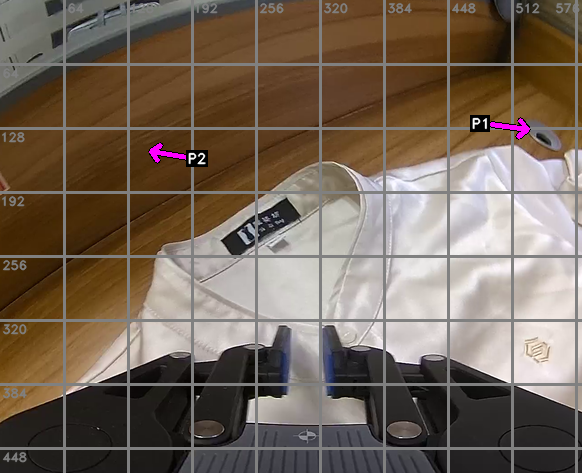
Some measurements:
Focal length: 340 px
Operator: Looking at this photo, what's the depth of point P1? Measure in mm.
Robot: 317 mm.
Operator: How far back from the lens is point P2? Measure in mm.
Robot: 204 mm.
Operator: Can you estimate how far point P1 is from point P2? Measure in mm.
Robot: 402 mm.
